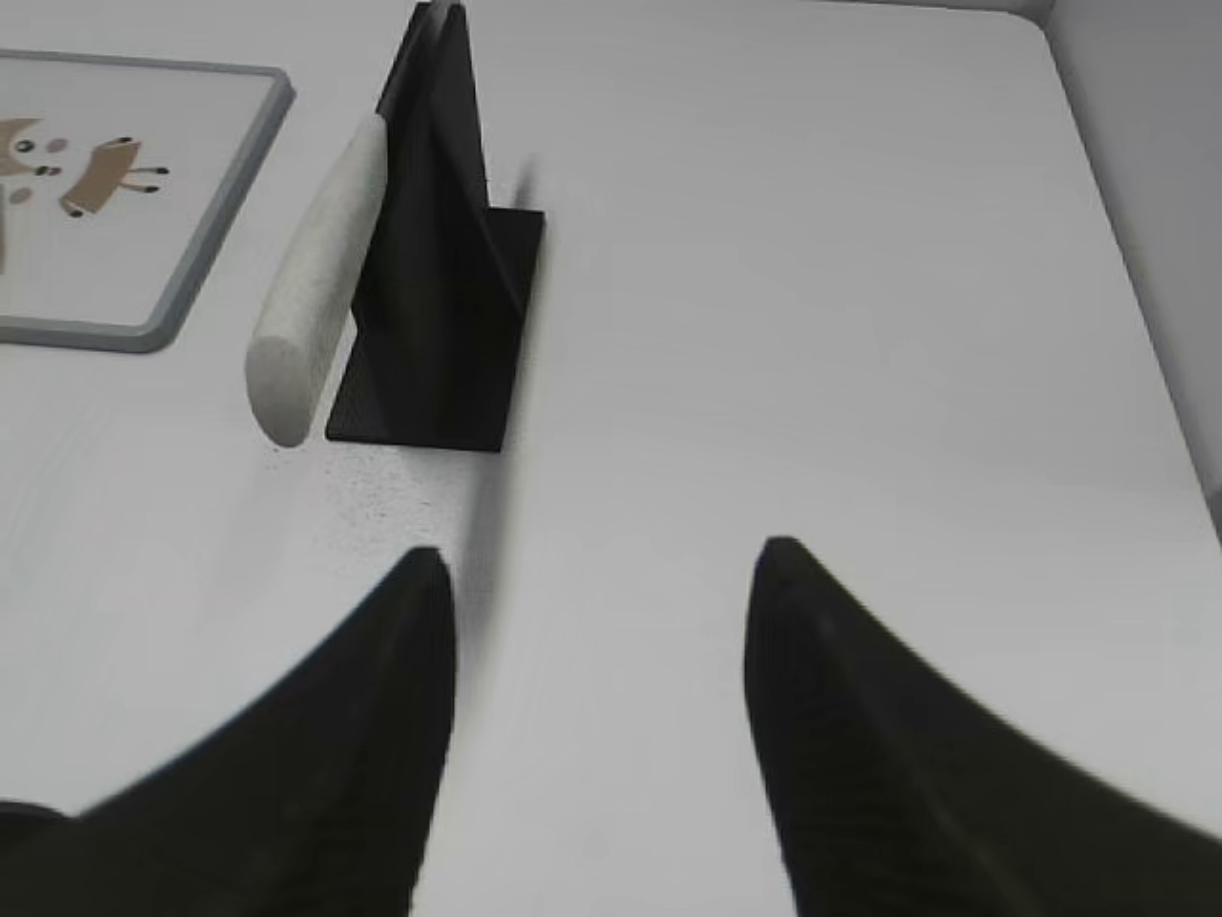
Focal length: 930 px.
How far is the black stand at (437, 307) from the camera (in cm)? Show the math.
True size ≈ 16.6 cm
Edge pixels: (416, 444), (473, 86)
Apparent size = √((473 − 416)² + (444 − 86)²) = 363 px
Depth = focal length × true size ÷ apparent size = 930 × 16.6 ÷ 363 = 42.5 cm
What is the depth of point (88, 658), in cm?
35.7
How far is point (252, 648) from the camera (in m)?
0.359
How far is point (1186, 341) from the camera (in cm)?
43.5
